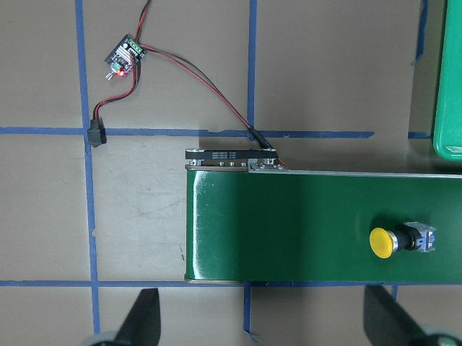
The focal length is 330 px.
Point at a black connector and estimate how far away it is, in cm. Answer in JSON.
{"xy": [97, 131], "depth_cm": 47.2}
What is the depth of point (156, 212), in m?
0.507
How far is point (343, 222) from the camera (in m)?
0.443
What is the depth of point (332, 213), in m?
0.441
